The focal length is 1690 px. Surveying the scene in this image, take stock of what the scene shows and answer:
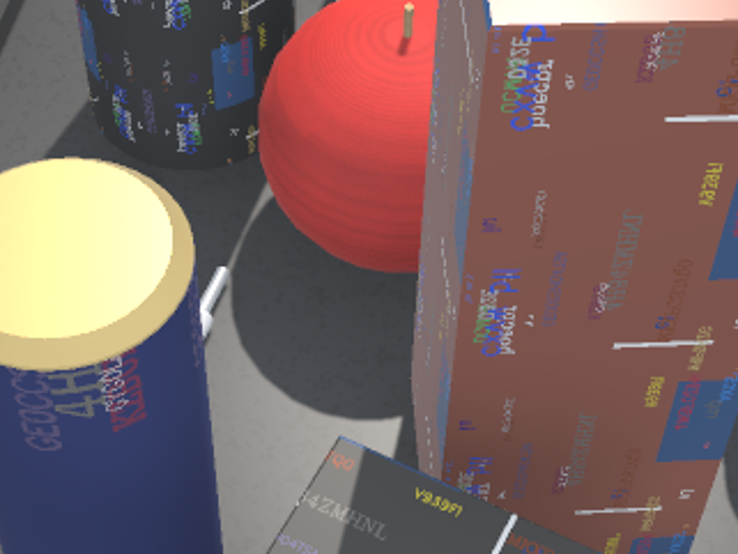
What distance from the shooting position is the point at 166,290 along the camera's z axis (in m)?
0.33

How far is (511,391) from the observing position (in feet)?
1.21

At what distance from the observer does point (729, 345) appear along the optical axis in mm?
360

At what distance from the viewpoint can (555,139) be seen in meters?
0.30

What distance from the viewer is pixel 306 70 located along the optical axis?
458 millimetres

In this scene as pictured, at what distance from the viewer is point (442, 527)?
364 mm

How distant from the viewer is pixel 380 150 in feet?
1.46

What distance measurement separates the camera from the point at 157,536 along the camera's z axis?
1.261 ft
